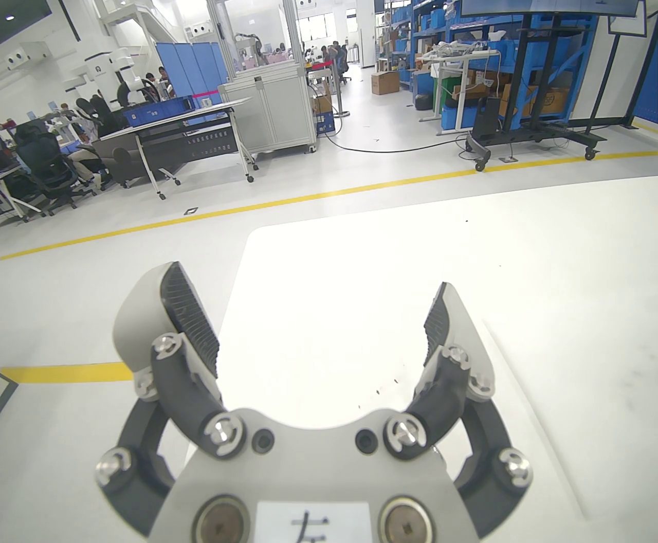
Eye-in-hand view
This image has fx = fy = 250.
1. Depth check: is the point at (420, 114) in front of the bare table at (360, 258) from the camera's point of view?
no
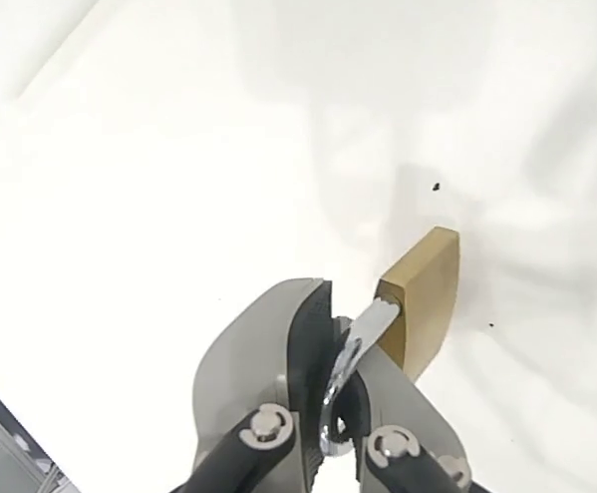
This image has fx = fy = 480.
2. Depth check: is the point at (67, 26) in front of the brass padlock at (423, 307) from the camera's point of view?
no
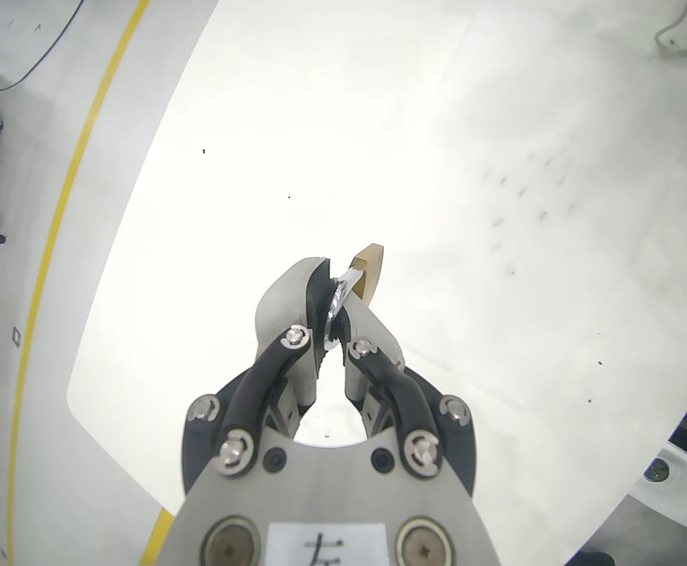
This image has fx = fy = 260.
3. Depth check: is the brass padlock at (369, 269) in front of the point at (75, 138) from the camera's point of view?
yes
